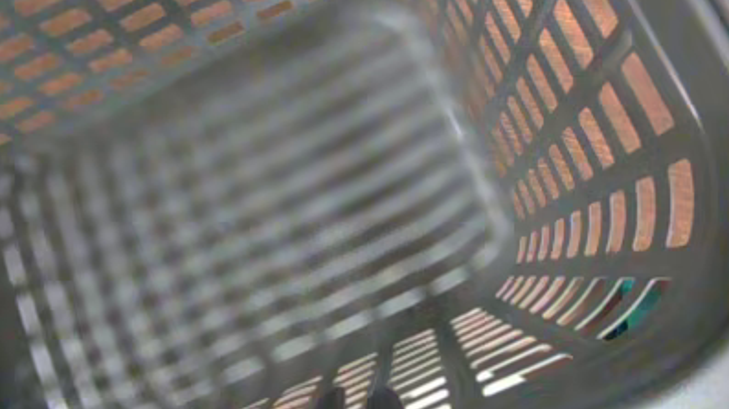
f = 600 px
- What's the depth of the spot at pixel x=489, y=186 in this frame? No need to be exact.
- About 39 cm
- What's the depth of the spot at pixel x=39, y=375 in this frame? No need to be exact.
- About 41 cm
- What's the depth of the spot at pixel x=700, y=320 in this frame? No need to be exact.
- About 14 cm
